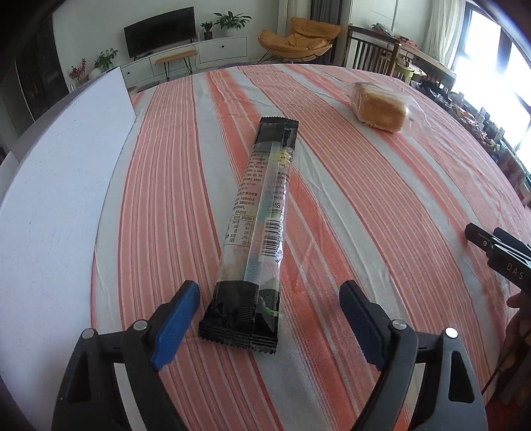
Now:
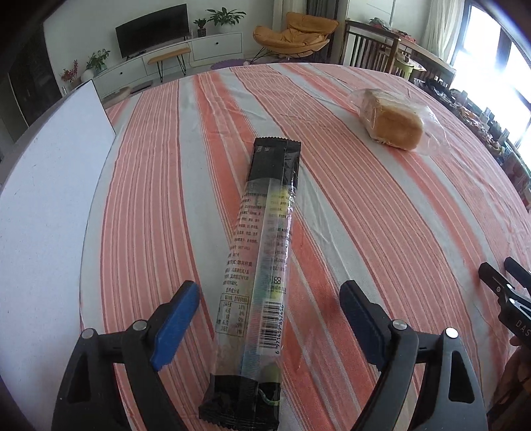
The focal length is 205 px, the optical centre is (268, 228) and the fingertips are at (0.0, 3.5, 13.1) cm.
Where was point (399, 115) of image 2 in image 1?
[383, 101]
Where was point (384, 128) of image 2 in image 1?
[370, 112]
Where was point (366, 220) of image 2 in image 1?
[357, 182]
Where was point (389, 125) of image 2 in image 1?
[375, 110]
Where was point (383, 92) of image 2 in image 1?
[371, 85]
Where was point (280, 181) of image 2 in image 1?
[280, 143]
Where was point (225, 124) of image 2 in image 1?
[235, 109]
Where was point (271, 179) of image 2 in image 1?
[273, 142]
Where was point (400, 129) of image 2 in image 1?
[385, 114]
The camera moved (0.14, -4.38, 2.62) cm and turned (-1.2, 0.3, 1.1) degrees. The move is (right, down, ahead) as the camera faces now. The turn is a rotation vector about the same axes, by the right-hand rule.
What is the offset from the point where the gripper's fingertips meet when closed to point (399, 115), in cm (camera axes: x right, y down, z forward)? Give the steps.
Match in image 1: (383, 101)
Lens distortion: too large to triangulate
Depth ≈ 15.9 cm
Right of the camera ≈ 13.9 cm
Down from the camera ≈ -11.9 cm
Offset = (right, down, depth) - fingertips = (13.9, -11.9, 15.9) - (0.0, 3.5, 13.1) = (13.9, -15.4, 2.8) cm
Would closing now pinch that exact spot? no
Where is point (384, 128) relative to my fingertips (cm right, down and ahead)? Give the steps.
Match in image 1: (370, 112)
Lens distortion: too large to triangulate
Depth ≈ 17.7 cm
Right of the camera ≈ 12.7 cm
Down from the camera ≈ -10.9 cm
Offset = (right, down, depth) - fingertips = (12.7, -10.9, 17.7) - (0.0, 3.5, 13.1) = (12.7, -14.4, 4.6) cm
Would closing now pinch that exact spot? no
